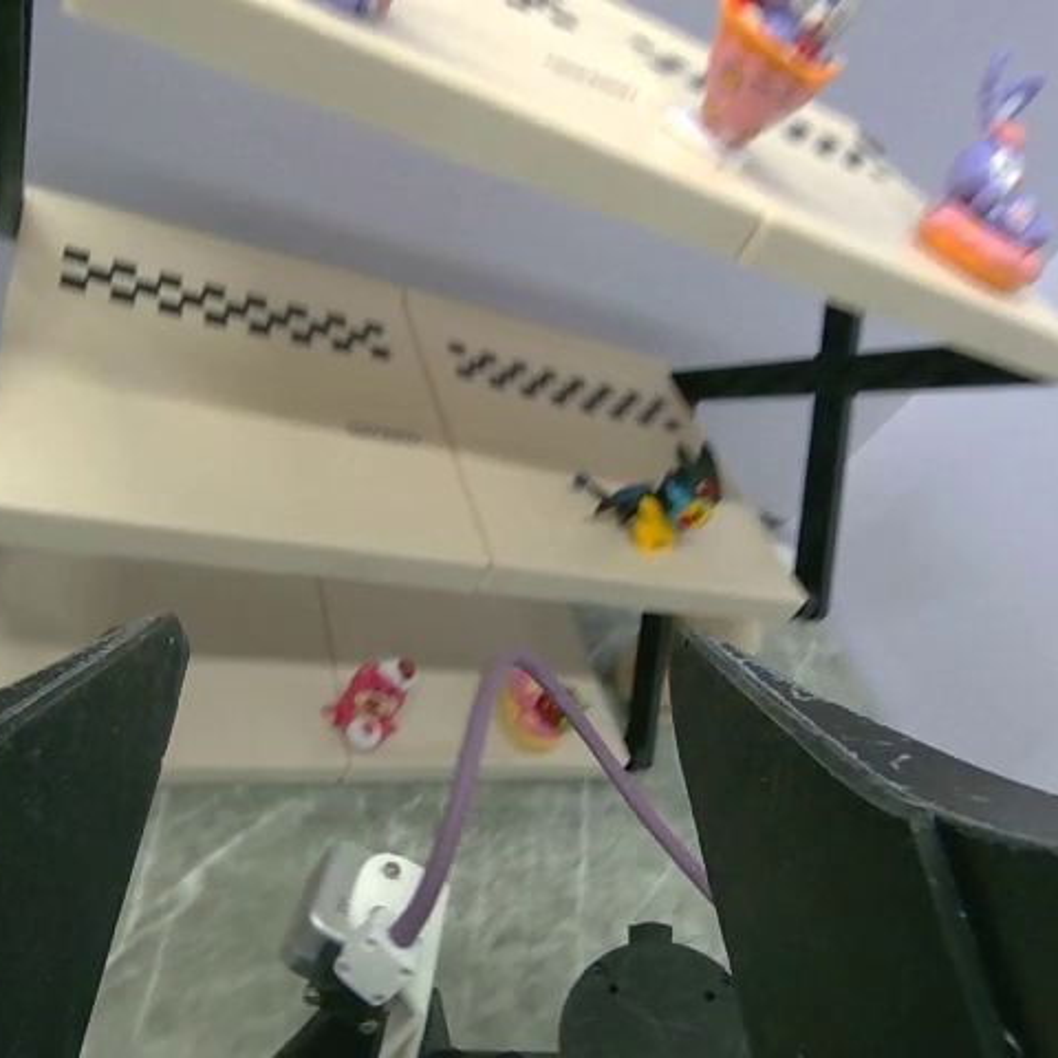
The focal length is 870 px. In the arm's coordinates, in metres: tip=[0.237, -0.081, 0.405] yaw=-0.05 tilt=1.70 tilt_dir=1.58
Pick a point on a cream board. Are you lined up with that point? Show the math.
Cream board: pixel (545, 98)
Going straight down, the gripper lands at: (195, 967)
Gap right in the picture ≈ 0.017 m
Gap up in the picture ≈ 0.207 m
Picture right, in the arm's axes = (cos(yaw), sin(yaw)) = (cos(-0.05), sin(-0.05)) = (0.999, -0.050)
Picture up, in the arm's axes = (-sin(yaw), cos(yaw)) = (0.050, 0.999)
Move = gap right * picture right + gap up * picture up = 0.017 * (0.999, -0.050) + 0.207 * (0.050, 0.999) = (0.027, 0.206) m
Target = tip + move = (0.237, -0.081) + (0.027, 0.206) = (0.264, 0.125) m
Length of the move = sqrt(0.027^2 + 0.206^2) = 0.208 m
Lined up (within 0.02 m)? 0.208 >= 0.02, so no
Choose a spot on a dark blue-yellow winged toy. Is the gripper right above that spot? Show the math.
Dark blue-yellow winged toy: pixel (660, 512)
Going straight down, the gripper lands at: (195, 967)
Gap right in the picture ≈ 0.192 m
Gap up in the picture ≈ 0.266 m
Picture right, in the arm's axes = (cos(yaw), sin(yaw)) = (cos(-0.05), sin(-0.05)) = (0.999, -0.050)
Picture up, in the arm's axes = (-sin(yaw), cos(yaw)) = (0.050, 0.999)
Move = gap right * picture right + gap up * picture up = 0.192 * (0.999, -0.050) + 0.266 * (0.050, 0.999) = (0.205, 0.256) m
Target = tip + move = (0.237, -0.081) + (0.205, 0.256) = (0.442, 0.175) m
Length of the move = sqrt(0.205^2 + 0.256^2) = 0.328 m
Lined up (within 0.02 m)? 0.328 >= 0.02, so no
